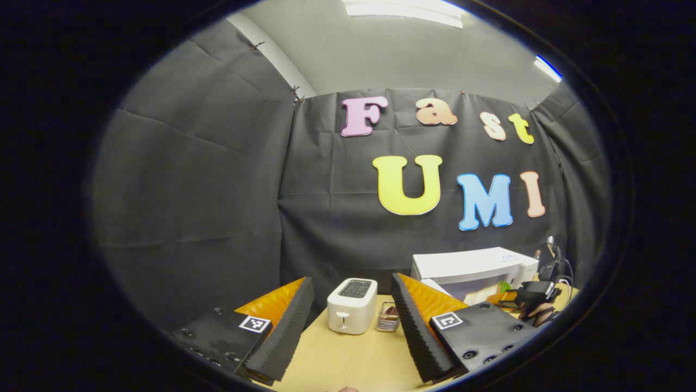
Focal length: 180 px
Q1. How far away does the toaster at pixel column 352, row 305 sit from the point where this was shot?
A: 691 mm
B: 417 mm
C: 1145 mm
D: 1899 mm
A1. B

Q2. How far away does the spot at column 436, row 276 sit from the point where this was shot?
A: 390 mm
B: 568 mm
C: 267 mm
D: 827 mm
A2. A

Q3. How far away does the spot at column 244, row 197 sit from the point where this was shot?
A: 661 mm
B: 387 mm
A3. A

Q4. How far away does the spot at column 387, row 312 sit from the point where this was shot?
A: 455 mm
B: 901 mm
C: 230 mm
A4. A

Q5. How far away does the spot at column 241, row 296 sit from the point where this was shot?
A: 369 mm
B: 520 mm
A5. B

Q6. How far away does the spot at column 356, row 273 sit from the point where this was shot?
A: 781 mm
B: 1204 mm
A6. A

Q7. distance from camera to the spot at column 354, row 138?
A: 1920 mm
B: 934 mm
A7. B

Q8. What's the camera depth reading for the spot at column 255, row 97?
A: 1310 mm
B: 685 mm
A8. B

